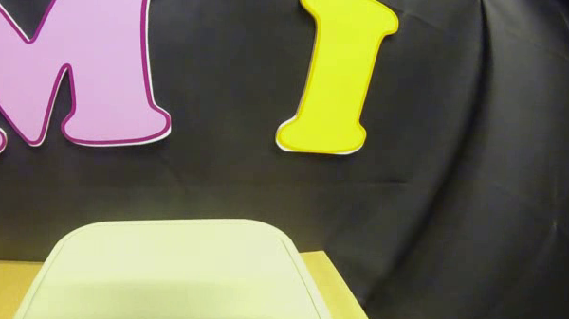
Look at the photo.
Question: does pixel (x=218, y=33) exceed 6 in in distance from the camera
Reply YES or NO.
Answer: YES

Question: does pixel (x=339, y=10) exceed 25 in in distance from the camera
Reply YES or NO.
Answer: NO

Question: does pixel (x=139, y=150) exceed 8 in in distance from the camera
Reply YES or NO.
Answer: YES

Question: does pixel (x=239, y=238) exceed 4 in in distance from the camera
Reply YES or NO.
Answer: YES

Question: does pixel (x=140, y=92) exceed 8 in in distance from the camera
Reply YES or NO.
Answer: YES

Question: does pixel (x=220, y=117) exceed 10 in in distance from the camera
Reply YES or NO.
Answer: YES

